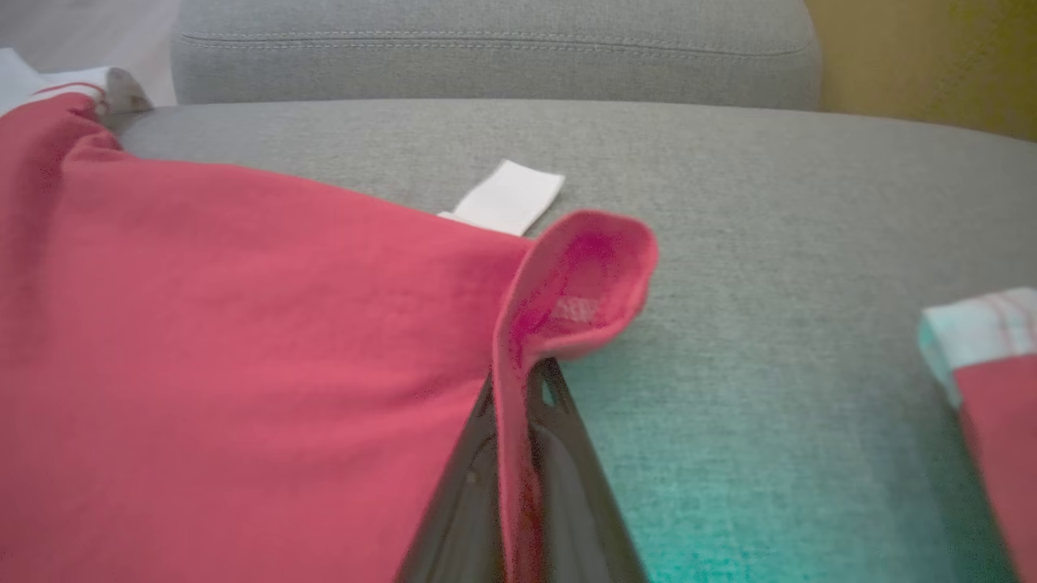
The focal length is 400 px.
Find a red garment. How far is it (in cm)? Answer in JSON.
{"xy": [257, 329], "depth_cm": 10.1}
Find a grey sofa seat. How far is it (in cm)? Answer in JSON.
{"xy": [675, 51], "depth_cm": 29.3}
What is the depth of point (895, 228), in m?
0.137
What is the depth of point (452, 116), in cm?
16.7
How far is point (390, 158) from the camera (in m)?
0.149
